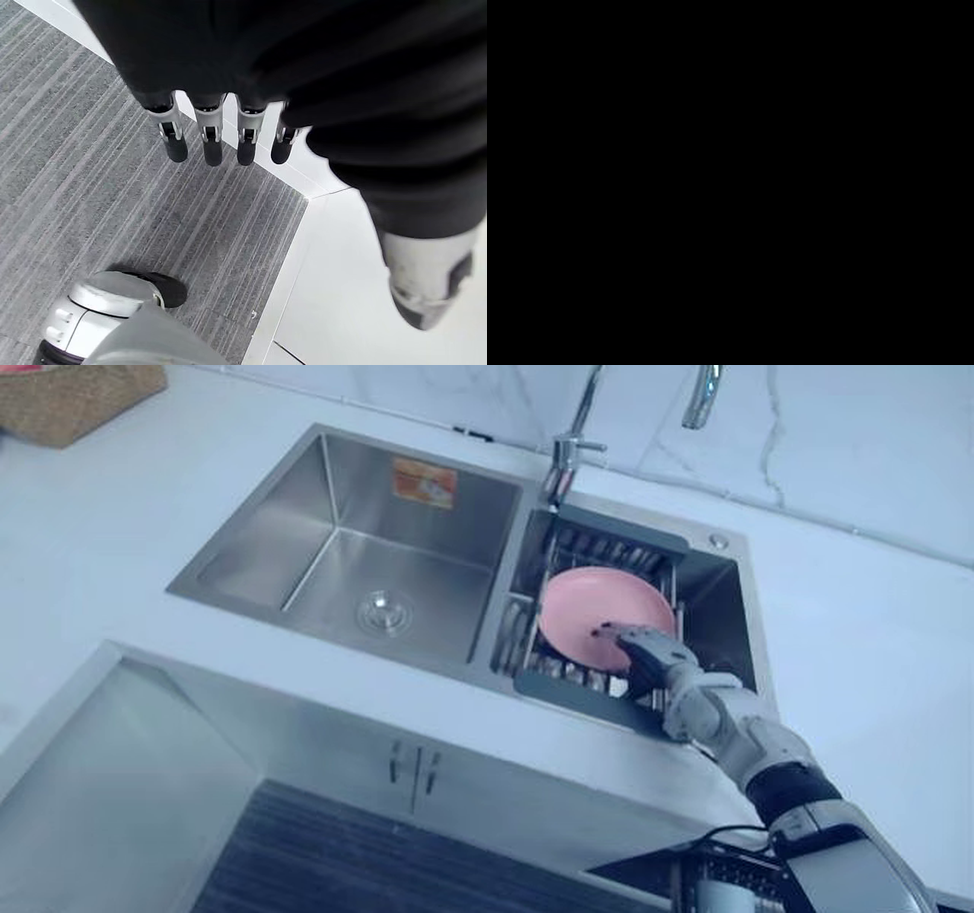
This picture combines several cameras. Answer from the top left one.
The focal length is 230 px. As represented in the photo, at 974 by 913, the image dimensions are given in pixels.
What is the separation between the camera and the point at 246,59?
65 millimetres

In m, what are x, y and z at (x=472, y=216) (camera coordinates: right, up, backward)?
(0.076, -0.010, -0.078)

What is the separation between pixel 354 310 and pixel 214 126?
38.5 cm

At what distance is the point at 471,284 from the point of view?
0.26 meters

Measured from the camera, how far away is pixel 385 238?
0.11 meters

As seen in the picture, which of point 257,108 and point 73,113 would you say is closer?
point 257,108

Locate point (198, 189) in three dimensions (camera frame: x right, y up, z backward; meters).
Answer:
(-0.138, -0.004, -0.605)

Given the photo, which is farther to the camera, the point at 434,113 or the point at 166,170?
the point at 166,170

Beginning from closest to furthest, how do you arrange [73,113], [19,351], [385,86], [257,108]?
[385,86] < [257,108] < [19,351] < [73,113]

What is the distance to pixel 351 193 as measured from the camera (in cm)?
55.6

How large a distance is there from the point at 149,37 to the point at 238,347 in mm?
681

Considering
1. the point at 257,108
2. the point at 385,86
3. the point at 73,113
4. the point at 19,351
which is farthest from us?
the point at 73,113

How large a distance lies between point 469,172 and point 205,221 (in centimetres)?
57.2

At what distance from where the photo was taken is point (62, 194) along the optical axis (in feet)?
1.63

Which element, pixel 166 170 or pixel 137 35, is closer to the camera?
pixel 137 35

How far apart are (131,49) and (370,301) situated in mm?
430

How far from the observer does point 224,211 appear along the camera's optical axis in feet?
2.03

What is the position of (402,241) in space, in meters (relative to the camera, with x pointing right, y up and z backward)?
(0.066, -0.023, -0.098)

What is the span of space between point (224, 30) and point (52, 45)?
0.73 meters

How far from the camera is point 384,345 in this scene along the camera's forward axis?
12.12 inches

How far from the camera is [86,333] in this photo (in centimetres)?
24.0

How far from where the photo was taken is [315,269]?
20.54 inches

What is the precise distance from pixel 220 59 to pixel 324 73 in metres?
0.03
